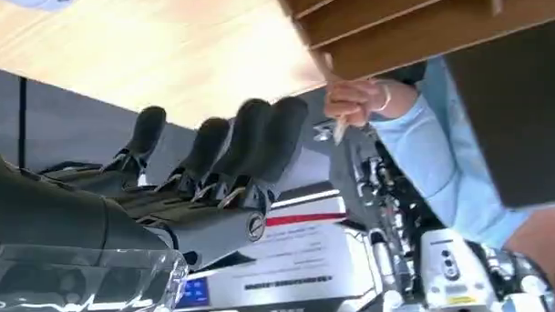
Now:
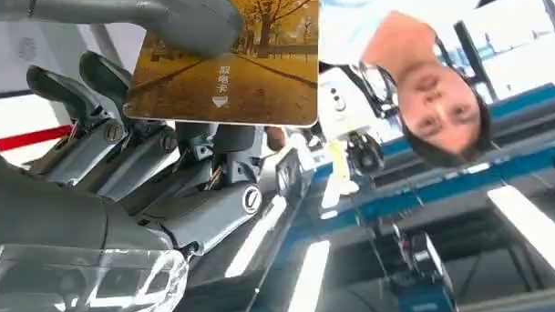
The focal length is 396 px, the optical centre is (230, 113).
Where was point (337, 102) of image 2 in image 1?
[449, 267]
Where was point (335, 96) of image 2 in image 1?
[447, 260]
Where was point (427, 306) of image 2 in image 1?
out of view
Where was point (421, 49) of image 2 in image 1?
out of view
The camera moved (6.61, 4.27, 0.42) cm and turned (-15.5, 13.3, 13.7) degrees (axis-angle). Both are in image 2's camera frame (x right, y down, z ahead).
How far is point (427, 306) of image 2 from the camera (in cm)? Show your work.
In image 1: out of view, so can't triangulate
Depth by eye ≈ 186.2 cm
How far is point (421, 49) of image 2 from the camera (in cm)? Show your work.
In image 1: out of view, so can't triangulate
Depth by eye ≈ 83.2 cm
